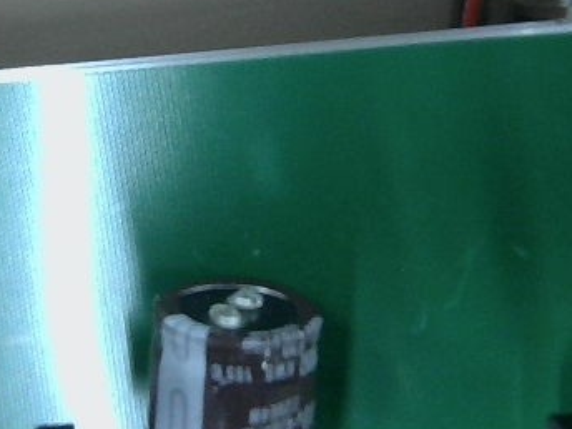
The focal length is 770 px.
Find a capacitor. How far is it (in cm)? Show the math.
Location: (236, 418)
Opposite edges: (148, 412), (313, 425)
Size in the image = sqrt((313 - 148)**2 + (425 - 412)**2) = 166 px
Physical size ~ 3.2 cm
Depth = focal length * physical size / size in the image = 770 * 3.2 / 166 = 14.8 cm
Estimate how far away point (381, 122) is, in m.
0.147
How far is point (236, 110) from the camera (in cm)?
15.1
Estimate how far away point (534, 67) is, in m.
0.141
